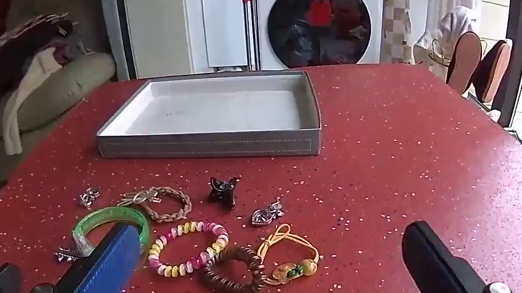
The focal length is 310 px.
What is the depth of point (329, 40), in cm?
142.6
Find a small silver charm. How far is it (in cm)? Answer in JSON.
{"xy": [265, 216], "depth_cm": 28.2}
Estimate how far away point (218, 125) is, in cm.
44.2
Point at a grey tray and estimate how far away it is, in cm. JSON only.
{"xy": [239, 113], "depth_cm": 47.4}
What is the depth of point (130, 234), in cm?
10.2
